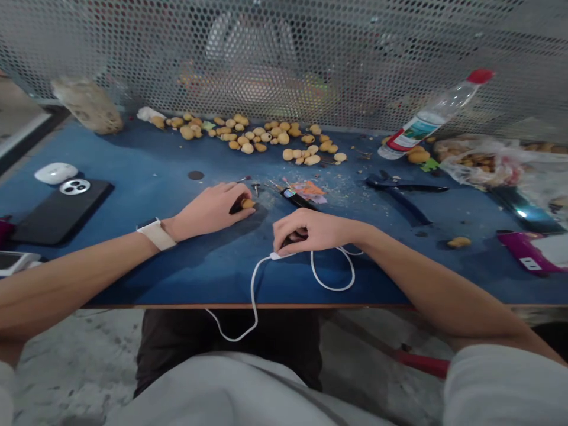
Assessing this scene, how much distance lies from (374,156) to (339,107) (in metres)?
0.207

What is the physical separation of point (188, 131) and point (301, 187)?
322mm

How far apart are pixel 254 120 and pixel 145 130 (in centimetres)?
28.5

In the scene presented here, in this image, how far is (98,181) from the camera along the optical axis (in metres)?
0.297

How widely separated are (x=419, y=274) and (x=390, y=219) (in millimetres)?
177

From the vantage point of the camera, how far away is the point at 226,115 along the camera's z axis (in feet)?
1.574

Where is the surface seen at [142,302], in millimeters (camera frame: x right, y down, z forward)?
(-192, 161, 219)

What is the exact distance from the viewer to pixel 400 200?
455mm

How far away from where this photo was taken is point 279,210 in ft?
1.185

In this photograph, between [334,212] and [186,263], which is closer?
[186,263]

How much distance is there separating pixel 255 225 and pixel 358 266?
0.637 ft

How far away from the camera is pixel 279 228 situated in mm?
290

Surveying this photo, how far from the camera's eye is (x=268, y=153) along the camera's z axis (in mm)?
456

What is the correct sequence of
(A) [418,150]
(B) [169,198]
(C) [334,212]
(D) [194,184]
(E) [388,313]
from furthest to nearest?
(E) [388,313] > (A) [418,150] > (C) [334,212] > (D) [194,184] > (B) [169,198]

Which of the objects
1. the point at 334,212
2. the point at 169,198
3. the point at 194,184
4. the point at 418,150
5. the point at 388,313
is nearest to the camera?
the point at 169,198

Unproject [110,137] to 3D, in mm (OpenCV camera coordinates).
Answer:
(-407, -237, 375)

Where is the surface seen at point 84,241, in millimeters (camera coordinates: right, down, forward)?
(-309, 59, 237)

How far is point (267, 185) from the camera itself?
389mm

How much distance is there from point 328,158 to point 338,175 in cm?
7.7

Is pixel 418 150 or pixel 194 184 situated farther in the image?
pixel 418 150

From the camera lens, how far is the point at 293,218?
28.3 cm

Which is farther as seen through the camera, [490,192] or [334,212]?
[490,192]

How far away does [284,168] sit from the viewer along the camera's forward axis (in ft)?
1.428
